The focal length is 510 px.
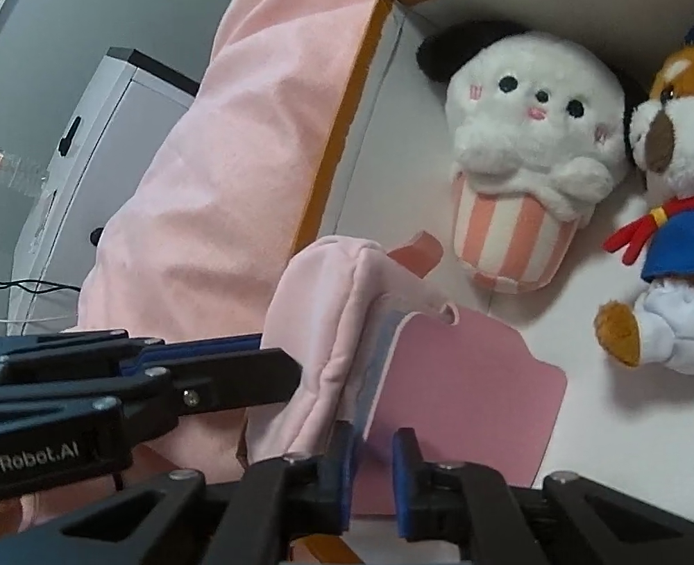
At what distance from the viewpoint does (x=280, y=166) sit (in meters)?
0.229

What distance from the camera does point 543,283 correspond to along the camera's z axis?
8.60 inches

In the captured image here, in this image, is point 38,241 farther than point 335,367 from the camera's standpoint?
Yes

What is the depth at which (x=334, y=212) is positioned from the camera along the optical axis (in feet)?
0.696

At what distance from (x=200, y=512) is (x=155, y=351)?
112 millimetres

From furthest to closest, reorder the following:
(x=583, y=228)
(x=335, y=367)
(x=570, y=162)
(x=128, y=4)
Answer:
1. (x=128, y=4)
2. (x=583, y=228)
3. (x=570, y=162)
4. (x=335, y=367)

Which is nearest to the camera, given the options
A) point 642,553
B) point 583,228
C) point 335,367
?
point 642,553

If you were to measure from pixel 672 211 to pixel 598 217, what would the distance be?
6.9 centimetres

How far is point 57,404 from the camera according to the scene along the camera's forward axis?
127 mm

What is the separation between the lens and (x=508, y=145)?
0.192 metres

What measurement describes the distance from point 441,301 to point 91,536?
0.142 metres

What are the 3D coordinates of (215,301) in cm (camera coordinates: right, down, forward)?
(-5.9, 0.8, 23.1)

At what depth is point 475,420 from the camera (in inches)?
7.23

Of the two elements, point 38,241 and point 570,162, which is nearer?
point 570,162

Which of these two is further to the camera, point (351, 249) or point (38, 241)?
point (38, 241)

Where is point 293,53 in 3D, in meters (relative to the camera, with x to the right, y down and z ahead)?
(-0.027, -0.114, 0.244)

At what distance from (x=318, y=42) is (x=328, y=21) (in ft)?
0.055

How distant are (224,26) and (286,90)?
0.507 ft

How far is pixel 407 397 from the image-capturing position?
0.167 metres

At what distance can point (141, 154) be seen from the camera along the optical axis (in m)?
0.687

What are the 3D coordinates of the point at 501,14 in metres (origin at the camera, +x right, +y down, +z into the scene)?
(0.064, -0.115, 0.196)

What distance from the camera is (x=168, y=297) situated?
236 millimetres

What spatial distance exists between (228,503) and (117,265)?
0.225 metres
